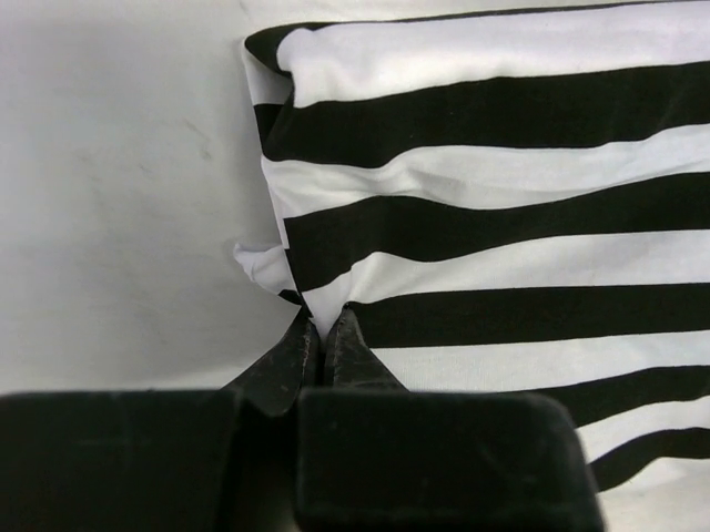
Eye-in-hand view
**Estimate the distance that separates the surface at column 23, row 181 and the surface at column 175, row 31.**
5.9 centimetres

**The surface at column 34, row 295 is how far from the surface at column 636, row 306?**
21.7 centimetres

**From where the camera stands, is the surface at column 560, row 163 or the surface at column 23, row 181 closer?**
the surface at column 23, row 181

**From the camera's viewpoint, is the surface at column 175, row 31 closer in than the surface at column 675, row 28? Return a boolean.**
true

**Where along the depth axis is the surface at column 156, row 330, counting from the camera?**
14.4 centimetres

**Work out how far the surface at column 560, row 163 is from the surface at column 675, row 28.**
5.2 centimetres

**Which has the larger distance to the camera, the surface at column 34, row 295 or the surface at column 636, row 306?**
the surface at column 636, row 306

